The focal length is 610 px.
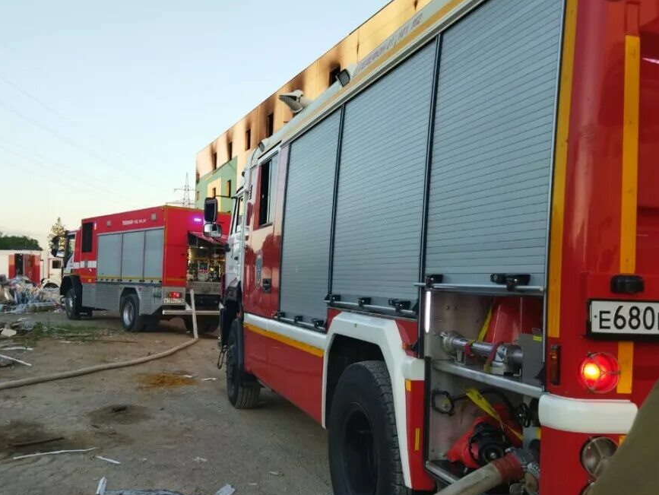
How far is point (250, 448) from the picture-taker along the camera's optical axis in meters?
5.61

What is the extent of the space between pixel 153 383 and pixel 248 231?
3280mm

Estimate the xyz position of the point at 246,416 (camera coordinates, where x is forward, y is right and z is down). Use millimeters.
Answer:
(6915, -951, 1935)

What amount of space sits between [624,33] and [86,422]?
19.8 ft

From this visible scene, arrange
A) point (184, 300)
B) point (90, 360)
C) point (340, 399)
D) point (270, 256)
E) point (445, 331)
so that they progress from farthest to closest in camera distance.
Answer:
point (184, 300) → point (90, 360) → point (270, 256) → point (340, 399) → point (445, 331)

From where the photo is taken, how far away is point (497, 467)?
2.47 metres

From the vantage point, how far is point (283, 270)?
5.54 metres

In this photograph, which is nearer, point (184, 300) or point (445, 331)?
point (445, 331)

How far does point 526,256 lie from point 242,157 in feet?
92.5

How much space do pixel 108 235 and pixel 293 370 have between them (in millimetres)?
14014

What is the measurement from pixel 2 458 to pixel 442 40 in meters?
4.79

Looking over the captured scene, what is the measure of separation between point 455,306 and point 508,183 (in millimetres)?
732

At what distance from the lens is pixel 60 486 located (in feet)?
14.6

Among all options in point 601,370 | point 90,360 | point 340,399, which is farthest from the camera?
point 90,360

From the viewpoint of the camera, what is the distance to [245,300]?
6744 mm

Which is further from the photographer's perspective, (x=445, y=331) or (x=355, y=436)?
(x=355, y=436)

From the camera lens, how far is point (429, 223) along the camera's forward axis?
3.26 metres

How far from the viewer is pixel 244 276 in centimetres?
686

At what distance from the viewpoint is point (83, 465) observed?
194 inches

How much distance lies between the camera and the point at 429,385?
306cm

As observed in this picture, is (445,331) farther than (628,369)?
Yes

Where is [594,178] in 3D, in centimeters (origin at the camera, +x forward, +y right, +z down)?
(226, 93, -24)

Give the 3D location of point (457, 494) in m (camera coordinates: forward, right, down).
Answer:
(2.31, 0.48, 0.93)
